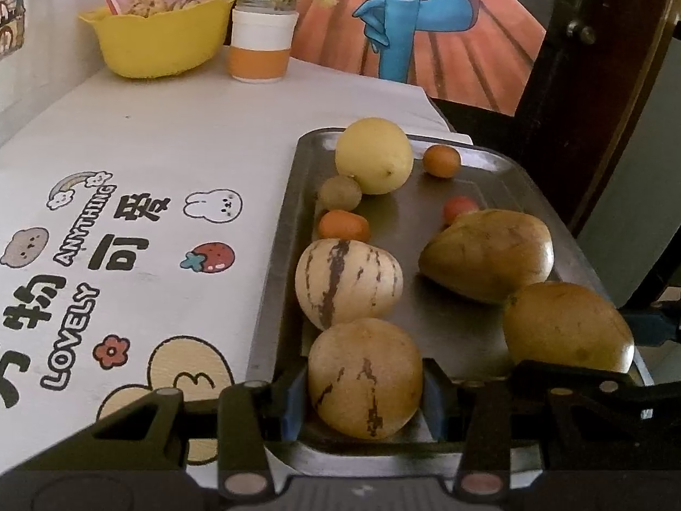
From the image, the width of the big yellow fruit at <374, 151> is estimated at 0.055m.
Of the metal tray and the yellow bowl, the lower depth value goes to the metal tray.
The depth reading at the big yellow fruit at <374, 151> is 0.262m.
